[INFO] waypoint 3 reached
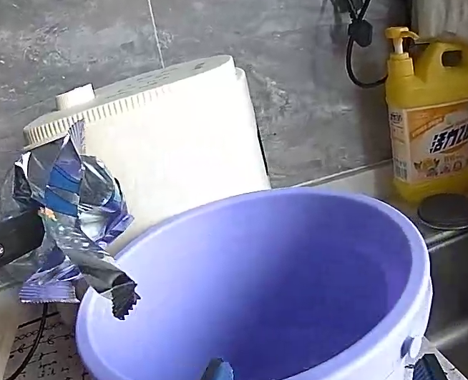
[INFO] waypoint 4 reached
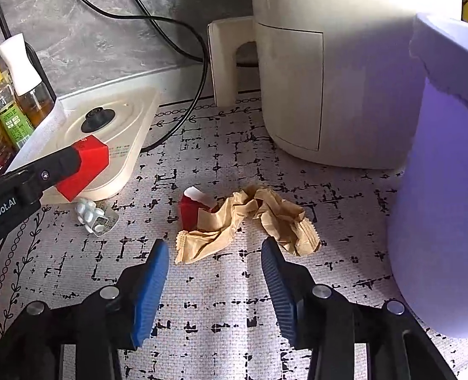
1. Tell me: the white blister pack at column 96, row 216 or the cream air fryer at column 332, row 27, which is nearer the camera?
the cream air fryer
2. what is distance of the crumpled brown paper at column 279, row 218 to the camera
198 mm, roughly.
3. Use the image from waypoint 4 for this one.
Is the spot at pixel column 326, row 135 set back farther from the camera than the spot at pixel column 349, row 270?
Yes.
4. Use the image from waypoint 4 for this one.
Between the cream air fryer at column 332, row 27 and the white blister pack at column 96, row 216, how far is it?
About 252 mm, straight-line.
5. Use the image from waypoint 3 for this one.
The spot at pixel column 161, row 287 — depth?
302 mm from the camera.
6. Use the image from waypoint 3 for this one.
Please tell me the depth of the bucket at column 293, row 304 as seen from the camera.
334 mm or so.
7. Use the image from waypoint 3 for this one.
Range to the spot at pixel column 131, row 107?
It's about 305 mm away.
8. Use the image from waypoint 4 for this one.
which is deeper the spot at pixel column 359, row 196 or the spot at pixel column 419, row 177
The spot at pixel column 359, row 196 is further away.
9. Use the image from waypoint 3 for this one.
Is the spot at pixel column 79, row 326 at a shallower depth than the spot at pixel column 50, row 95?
Yes.
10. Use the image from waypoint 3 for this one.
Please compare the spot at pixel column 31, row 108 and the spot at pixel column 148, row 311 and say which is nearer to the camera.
The spot at pixel column 148, row 311.
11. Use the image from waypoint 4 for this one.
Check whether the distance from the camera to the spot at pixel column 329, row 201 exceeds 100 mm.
Yes.
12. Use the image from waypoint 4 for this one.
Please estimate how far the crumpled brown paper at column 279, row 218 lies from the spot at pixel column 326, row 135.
I'd say 85 mm.
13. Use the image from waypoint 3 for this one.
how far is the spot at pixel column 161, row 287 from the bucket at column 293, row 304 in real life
About 104 mm apart.
